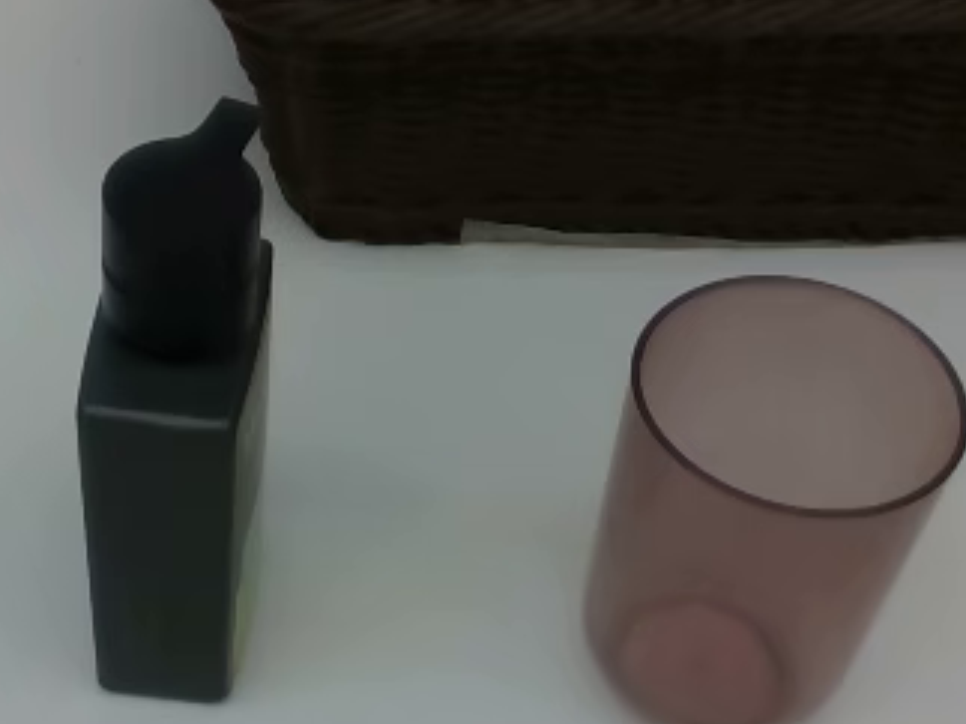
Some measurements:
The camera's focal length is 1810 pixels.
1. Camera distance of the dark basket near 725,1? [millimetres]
I'd say 465 millimetres.
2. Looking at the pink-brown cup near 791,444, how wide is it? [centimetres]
Maybe 6.3 centimetres.
